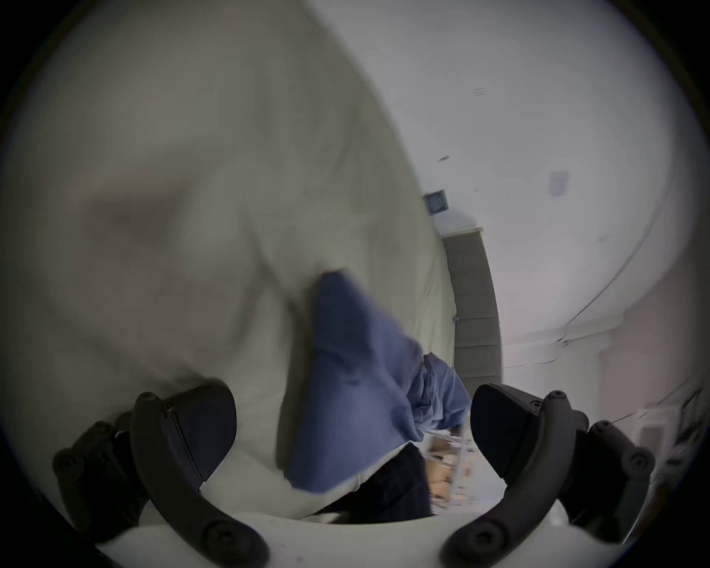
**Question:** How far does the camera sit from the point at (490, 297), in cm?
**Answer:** About 104.6 centimeters from the camera.

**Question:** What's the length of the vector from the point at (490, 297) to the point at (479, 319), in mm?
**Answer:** Straight line: 146 millimeters.

